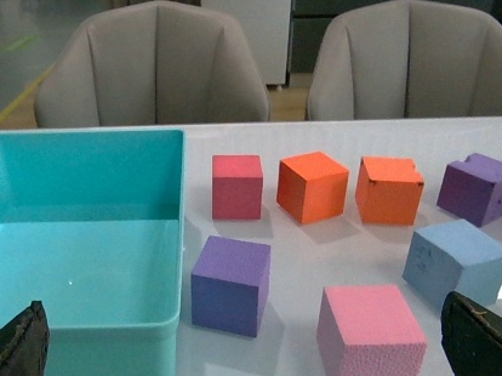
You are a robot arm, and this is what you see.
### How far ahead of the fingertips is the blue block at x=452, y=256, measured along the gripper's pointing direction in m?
Estimated 0.255 m.

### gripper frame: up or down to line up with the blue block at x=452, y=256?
In the tool frame, the vertical direction toward the blue block at x=452, y=256 is down.

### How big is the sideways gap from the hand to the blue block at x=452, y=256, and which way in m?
0.220 m right to line up with the blue block at x=452, y=256.

